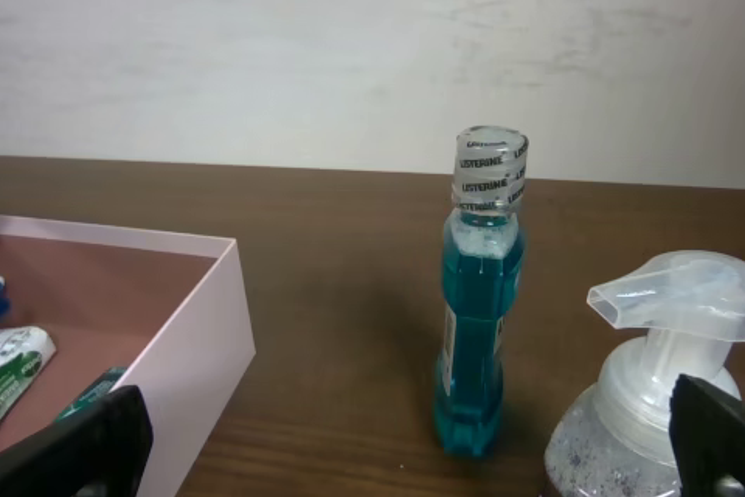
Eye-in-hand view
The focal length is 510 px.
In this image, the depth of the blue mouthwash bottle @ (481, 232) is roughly 21.7 cm.
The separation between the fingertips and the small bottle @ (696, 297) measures 9.7 cm.
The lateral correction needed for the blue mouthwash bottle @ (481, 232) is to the right.
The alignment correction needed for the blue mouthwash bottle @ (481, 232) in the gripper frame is 3.9 cm right and 2.0 cm down.
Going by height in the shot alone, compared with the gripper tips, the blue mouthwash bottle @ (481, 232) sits higher.
